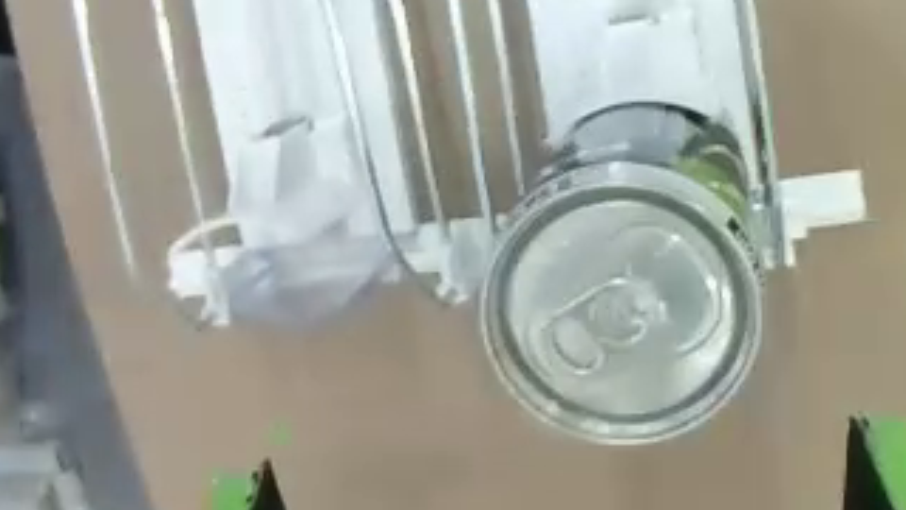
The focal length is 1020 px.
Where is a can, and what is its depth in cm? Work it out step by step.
Position in the image: (621, 298)
Edge pixels: (488, 273), (760, 273)
Span in the image = 760 - 488 = 272 px
Actual span ≈ 5.2 cm
Depth = focal length × actual span / span in the image = 1020 × 5.2 / 272 = 19.5 cm
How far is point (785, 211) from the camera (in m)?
0.33
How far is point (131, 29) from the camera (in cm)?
35.1
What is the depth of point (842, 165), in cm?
32.7
